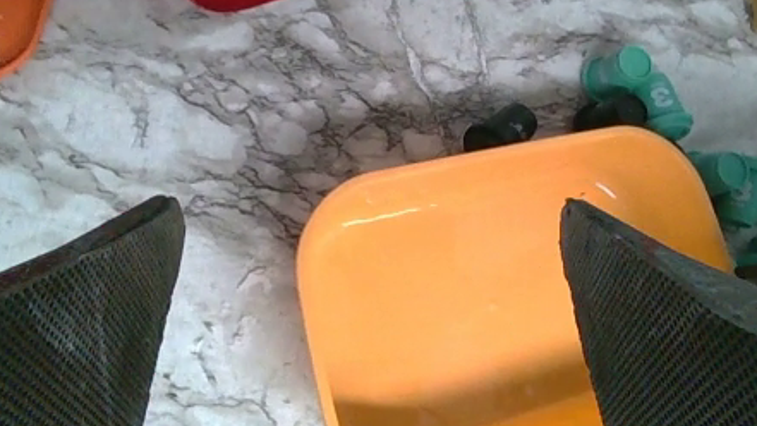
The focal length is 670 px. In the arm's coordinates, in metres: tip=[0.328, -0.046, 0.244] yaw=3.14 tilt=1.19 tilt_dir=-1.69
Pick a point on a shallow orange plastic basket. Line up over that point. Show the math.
Shallow orange plastic basket: at (457, 402)
Spot straight below the gripper: (249, 288)
Error right in the image ≈ 0.119 m
Error up in the image ≈ -0.062 m
Image right, in the arm's axes = (cos(yaw), sin(yaw)) = (cos(3.14), sin(3.14)) = (-1.000, 0.002)
Image up, in the arm's axes = (-sin(yaw), cos(yaw)) = (-0.002, -1.000)
Move = error right · image right + error up · image up = 0.119 · (-1.000, 0.002) + (-0.062) · (-0.002, -1.000) = (-0.119, 0.062) m
New position = tip + move = (0.328, -0.046) + (-0.119, 0.062) = (0.209, 0.016) m
Length of the move = √((-0.119)² + 0.062²) = 0.134 m
Lined up before the move (within 0.02 m)? 0.134 ≥ 0.02, so no
